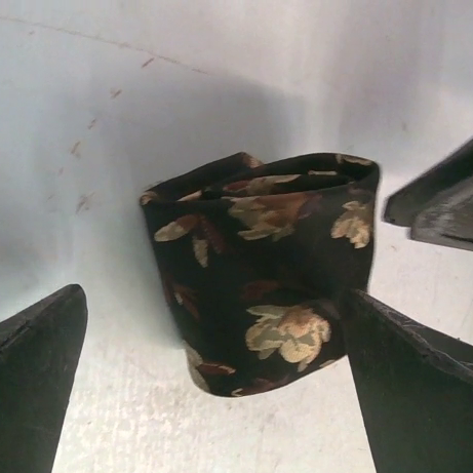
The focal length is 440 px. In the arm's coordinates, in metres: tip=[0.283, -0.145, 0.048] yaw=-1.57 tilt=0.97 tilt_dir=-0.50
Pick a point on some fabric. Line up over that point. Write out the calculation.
Fabric: at (261, 228)
Going straight down, the gripper lands at: (205, 298)
Offset right in the image ≈ 0.010 m
Offset up in the image ≈ 0.024 m
Image right, in the arm's axes = (cos(yaw), sin(yaw)) = (cos(-1.57), sin(-1.57)) = (0.001, -1.000)
Image up, in the arm's axes = (-sin(yaw), cos(yaw)) = (1.000, 0.001)
Move = offset right × image right + offset up × image up = 0.010 × (0.001, -1.000) + 0.024 × (1.000, 0.001) = (0.024, -0.010) m
Goal = tip + move = (0.283, -0.145) + (0.024, -0.010) = (0.307, -0.155) m
Length of the move = √(0.024² + (-0.010)²) = 0.026 m
Lined up before the move (within 0.02 m)? 0.026 ≥ 0.02, so no
